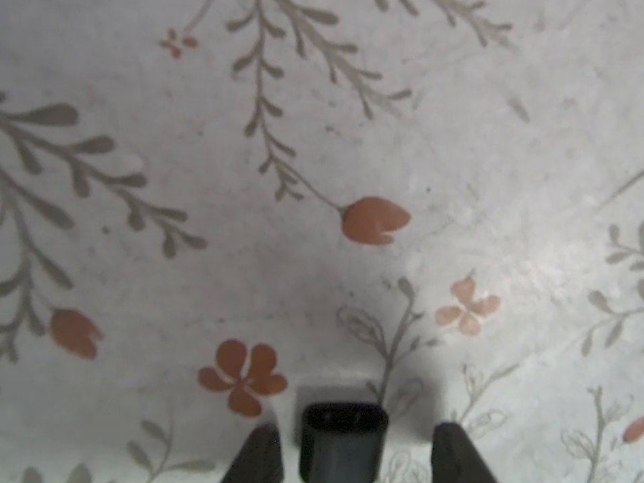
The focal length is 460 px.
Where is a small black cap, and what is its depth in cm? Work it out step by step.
Position in the image: (344, 446)
Endpoints: (299, 446), (382, 446)
Span in pixels = 382 - 299 = 83 px
Real span ≈ 1.7 cm
Distance = focal length * real span / span in pixels = 460 * 1.7 / 83 = 9.4 cm
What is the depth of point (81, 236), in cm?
7.9
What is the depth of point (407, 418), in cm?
10.0
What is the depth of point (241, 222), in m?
0.082
